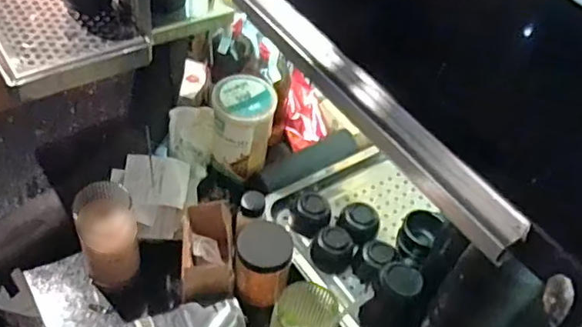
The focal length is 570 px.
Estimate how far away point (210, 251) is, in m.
0.699
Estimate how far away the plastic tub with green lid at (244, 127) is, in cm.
83.1
